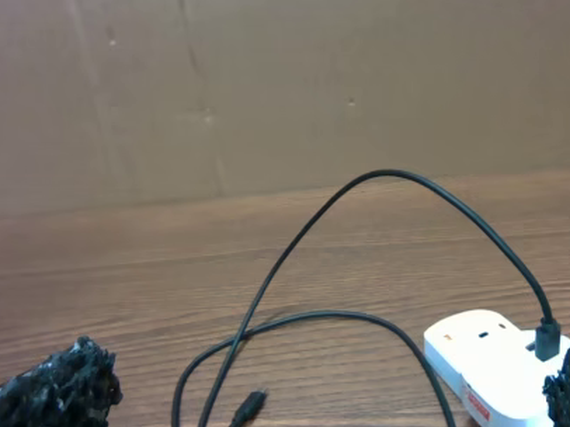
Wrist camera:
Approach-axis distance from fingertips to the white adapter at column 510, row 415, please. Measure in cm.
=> 9.3 cm
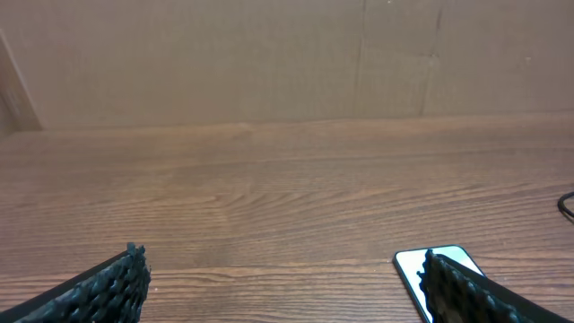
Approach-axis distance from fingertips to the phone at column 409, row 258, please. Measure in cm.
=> 15.0 cm
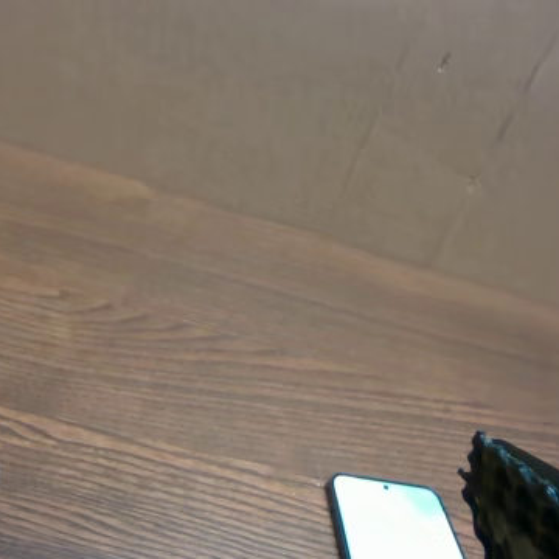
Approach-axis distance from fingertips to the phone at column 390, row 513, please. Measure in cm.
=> 13.7 cm
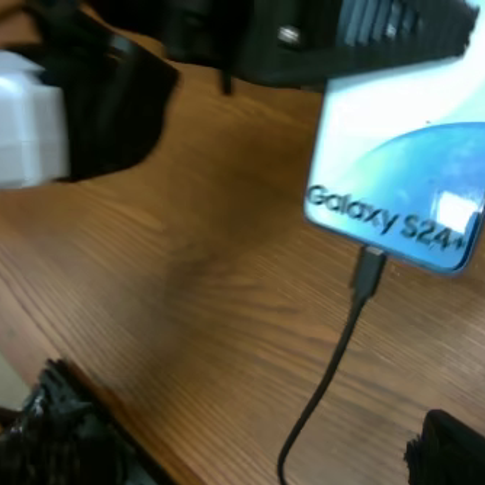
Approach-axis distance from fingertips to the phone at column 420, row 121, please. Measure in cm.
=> 10.7 cm
